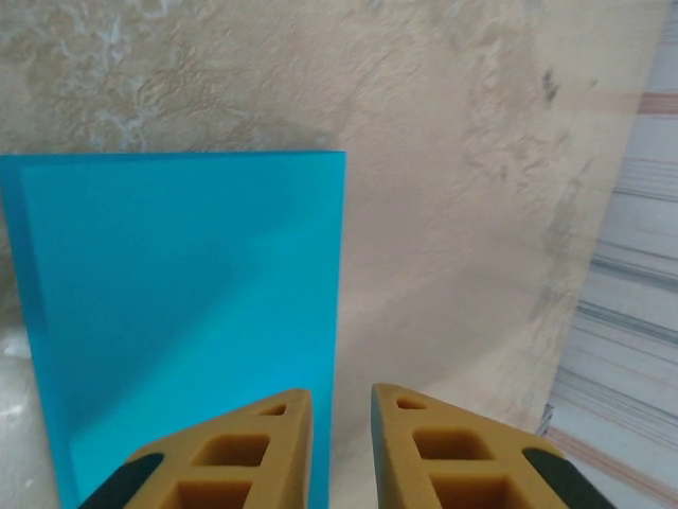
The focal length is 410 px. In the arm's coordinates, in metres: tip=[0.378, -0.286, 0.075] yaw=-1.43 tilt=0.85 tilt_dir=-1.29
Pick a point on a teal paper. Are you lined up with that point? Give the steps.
Teal paper: pixel (177, 275)
Spot straight below the gripper: (230, 335)
Gap right in the picture ≈ -0.014 m
Gap up in the picture ≈ 0.024 m
Picture right, in the arm's axes = (cos(yaw), sin(yaw)) = (cos(-1.43), sin(-1.43)) = (0.140, -0.990)
Picture up, in the arm's axes = (-sin(yaw), cos(yaw)) = (0.990, 0.140)
Move = gap right × picture right + gap up × picture up = -0.014 × (0.140, -0.990) + 0.024 × (0.990, 0.140) = (0.022, 0.017) m
Goal = tip + move = (0.378, -0.286) + (0.022, 0.017) = (0.400, -0.269) m
Distance to move = √(0.022² + 0.017²) = 0.028 m
Lined up (within 0.02 m)? 0.028 ≥ 0.02, so no
